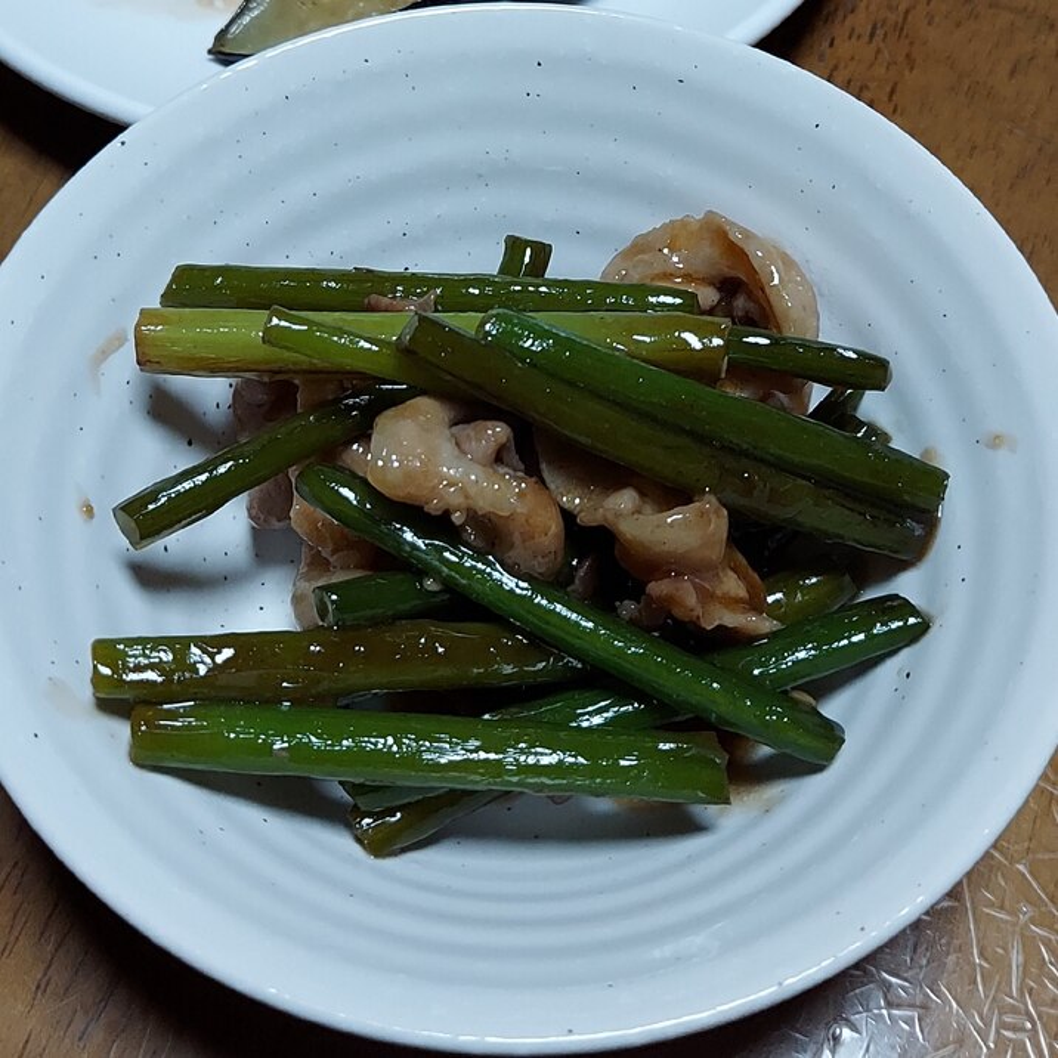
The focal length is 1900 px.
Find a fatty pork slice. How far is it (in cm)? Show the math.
Pixel: (661, 543)
Opposite edges: (537, 436), (770, 631)
Size in pixels = √((770 - 537)² + (631 - 436)²) = 304 px
Physical size ≈ 5.2 cm
Distance = focal length × physical size / size in pixels = 1900 × 5.2 / 304 = 32.5 cm
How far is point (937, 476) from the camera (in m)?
0.333
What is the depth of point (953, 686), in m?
0.326
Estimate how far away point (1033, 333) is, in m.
0.331
